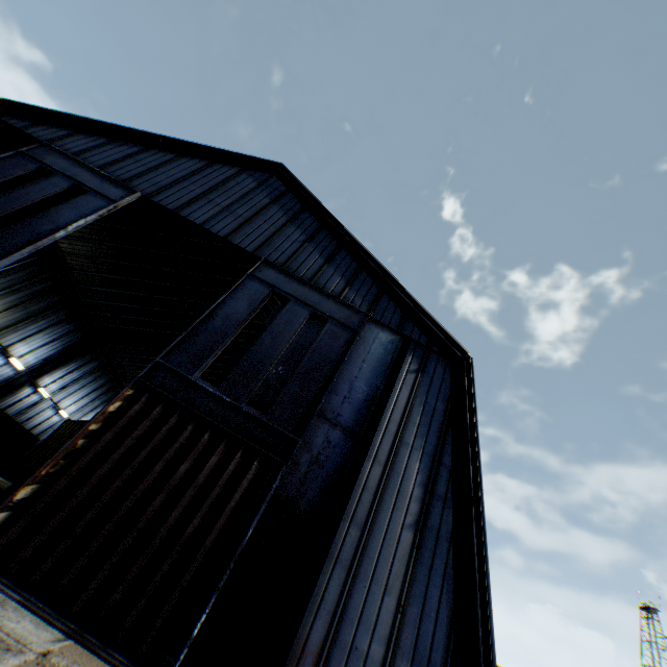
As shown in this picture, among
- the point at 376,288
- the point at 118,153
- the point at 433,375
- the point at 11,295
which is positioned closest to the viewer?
the point at 433,375

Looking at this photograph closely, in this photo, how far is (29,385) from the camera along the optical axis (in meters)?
25.5

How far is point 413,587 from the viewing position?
25.6 ft

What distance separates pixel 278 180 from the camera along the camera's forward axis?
652 inches

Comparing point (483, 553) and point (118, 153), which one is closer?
point (483, 553)

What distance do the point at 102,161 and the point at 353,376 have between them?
45.7ft

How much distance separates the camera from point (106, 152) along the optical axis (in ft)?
47.4

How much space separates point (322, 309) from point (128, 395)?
645 centimetres

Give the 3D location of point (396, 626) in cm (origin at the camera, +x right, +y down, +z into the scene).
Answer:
(138, 640, 728)

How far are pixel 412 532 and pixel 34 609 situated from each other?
771cm

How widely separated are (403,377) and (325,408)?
3.06 metres

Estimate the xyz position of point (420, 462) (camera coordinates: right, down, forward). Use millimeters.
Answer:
(2524, 3733, 9672)

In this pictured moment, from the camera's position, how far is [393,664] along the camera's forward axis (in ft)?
22.6

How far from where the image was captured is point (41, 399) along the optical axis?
27.2 meters

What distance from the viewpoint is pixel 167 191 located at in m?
14.0

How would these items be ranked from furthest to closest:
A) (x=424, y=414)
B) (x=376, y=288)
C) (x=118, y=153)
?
(x=118, y=153) > (x=376, y=288) > (x=424, y=414)

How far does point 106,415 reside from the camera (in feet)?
26.8

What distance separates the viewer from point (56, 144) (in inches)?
549

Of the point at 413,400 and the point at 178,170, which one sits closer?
the point at 413,400

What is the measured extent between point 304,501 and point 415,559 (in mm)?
3025

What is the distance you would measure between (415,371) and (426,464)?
3135 mm

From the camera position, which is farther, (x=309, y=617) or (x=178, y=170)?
(x=178, y=170)

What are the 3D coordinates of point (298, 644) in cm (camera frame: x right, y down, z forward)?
(-70, 626, 671)
